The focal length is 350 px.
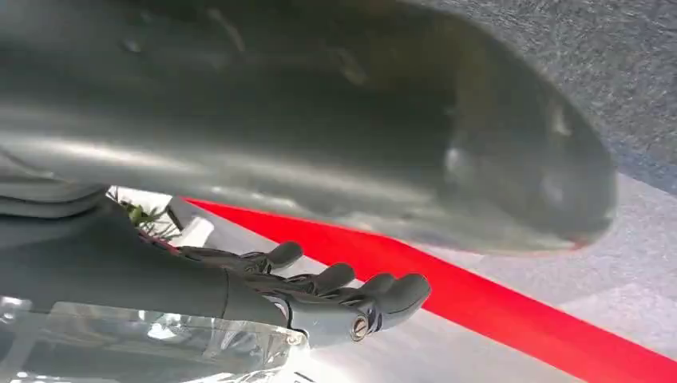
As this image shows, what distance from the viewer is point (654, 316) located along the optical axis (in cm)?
162.2

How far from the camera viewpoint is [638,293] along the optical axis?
5.062 ft

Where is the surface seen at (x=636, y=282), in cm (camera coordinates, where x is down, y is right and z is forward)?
(38.8, 129.7, 149.0)

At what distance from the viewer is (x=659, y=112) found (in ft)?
3.10

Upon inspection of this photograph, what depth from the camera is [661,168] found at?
1.06 meters

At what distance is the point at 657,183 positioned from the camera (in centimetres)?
109.6

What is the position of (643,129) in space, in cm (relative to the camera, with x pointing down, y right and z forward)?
(-18.7, 88.2, 99.0)

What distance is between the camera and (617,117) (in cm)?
100.1

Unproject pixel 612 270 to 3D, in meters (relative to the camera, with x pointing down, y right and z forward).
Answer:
(0.333, 1.197, 1.496)

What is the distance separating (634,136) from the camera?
1.02 meters

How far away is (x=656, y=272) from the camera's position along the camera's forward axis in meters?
1.40

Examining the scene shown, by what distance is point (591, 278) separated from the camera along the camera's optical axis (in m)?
1.60
